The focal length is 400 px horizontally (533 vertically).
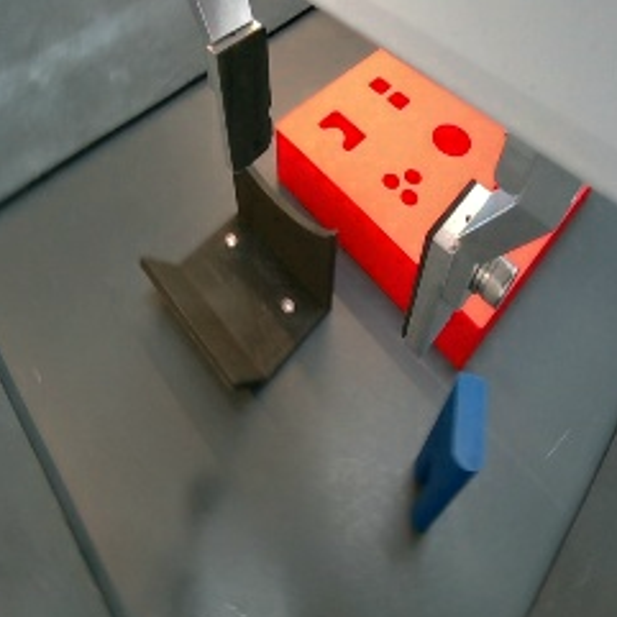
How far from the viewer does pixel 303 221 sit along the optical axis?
306 mm

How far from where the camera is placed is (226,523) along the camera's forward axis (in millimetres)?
272

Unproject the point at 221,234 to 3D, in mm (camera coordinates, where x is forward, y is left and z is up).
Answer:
(370, 81, 52)

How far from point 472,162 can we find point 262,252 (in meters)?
0.197

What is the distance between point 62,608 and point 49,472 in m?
0.083

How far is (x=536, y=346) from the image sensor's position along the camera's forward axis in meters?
0.333

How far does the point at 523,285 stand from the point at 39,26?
529 millimetres

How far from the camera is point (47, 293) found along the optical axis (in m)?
0.350

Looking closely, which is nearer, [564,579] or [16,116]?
[564,579]

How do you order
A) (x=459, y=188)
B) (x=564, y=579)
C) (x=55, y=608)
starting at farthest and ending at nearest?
(x=459, y=188) → (x=564, y=579) → (x=55, y=608)

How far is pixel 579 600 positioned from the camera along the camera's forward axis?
235mm

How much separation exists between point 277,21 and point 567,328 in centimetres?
44.1

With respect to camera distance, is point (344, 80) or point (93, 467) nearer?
point (93, 467)

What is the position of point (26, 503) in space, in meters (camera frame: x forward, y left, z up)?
(0.255, 0.181, -0.094)

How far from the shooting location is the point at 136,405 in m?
0.307

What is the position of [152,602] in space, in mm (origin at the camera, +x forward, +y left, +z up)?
(251, 99, -140)

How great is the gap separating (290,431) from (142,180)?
0.841 ft

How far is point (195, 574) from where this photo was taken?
0.259 meters

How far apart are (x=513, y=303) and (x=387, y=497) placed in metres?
0.177

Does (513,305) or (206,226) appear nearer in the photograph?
(513,305)

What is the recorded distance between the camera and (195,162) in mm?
422

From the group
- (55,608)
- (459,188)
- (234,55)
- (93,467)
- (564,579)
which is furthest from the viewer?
(459,188)

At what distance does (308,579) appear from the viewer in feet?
0.848
